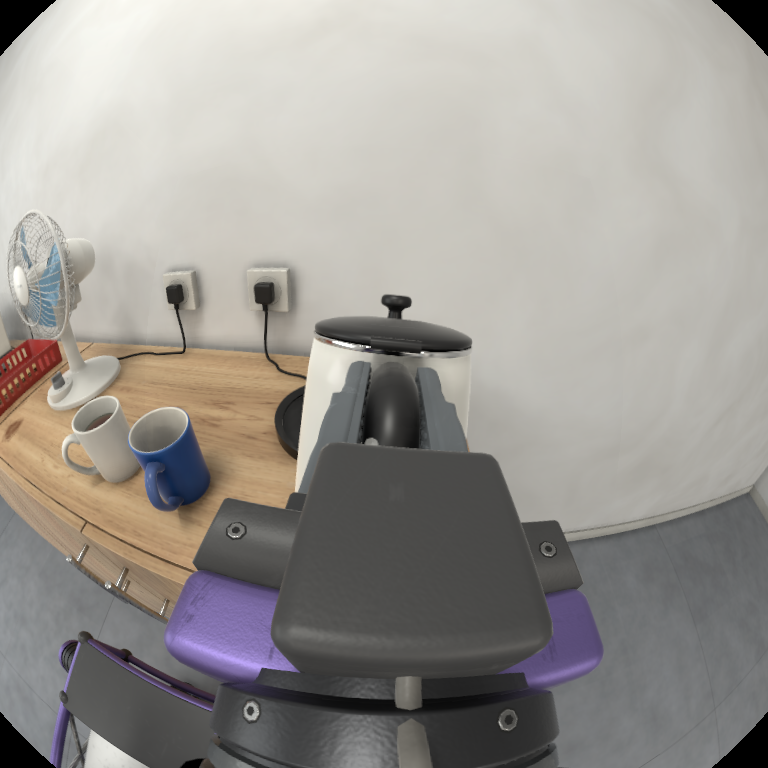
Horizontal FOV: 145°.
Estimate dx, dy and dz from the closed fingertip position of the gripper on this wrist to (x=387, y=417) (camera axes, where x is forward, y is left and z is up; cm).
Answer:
(-5.2, 0.4, -1.6)

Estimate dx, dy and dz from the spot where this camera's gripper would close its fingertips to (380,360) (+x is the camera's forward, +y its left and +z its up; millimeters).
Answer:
(4, 7, 10)

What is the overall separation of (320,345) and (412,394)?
92 mm

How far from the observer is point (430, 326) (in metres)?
0.208

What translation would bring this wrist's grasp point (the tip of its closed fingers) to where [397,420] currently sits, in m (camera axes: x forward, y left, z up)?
(-0.053, 0.000, -0.017)

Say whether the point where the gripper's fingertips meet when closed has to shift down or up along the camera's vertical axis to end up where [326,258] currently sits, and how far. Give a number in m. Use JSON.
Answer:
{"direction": "up", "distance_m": 0.226}

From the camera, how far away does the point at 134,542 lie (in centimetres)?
23.2

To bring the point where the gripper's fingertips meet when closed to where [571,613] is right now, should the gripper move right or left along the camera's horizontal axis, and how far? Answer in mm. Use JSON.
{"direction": "right", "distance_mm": 31}

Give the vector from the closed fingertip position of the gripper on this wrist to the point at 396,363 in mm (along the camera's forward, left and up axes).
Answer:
(-2, -2, 8)

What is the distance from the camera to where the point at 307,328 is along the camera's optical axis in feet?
1.953

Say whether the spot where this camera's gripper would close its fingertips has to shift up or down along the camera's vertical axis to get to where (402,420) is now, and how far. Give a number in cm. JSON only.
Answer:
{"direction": "down", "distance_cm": 1.7}

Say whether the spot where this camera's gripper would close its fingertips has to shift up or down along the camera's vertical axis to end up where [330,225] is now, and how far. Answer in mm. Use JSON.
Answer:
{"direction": "up", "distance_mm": 277}

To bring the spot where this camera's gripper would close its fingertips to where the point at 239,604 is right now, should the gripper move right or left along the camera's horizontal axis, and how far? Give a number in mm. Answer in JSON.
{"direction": "left", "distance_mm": 30}

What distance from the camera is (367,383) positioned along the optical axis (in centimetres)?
14.5

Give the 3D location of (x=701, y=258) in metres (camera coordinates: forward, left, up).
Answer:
(0.413, -0.798, 0.315)

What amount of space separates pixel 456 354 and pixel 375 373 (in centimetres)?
5.8

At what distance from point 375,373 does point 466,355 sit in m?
0.072

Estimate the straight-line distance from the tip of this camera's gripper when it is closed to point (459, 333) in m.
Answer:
0.073

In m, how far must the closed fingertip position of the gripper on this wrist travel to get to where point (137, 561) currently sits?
0.344

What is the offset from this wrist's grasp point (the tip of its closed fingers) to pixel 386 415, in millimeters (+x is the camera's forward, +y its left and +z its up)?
(-52, 4, -15)
